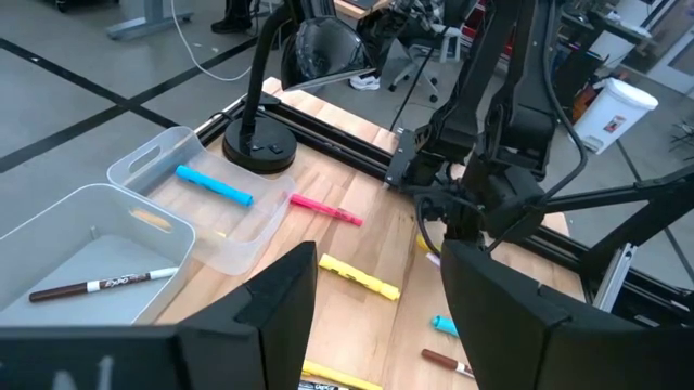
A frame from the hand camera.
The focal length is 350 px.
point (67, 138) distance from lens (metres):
1.6
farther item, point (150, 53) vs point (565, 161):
point (565, 161)
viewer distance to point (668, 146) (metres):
4.3
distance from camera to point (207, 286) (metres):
0.4
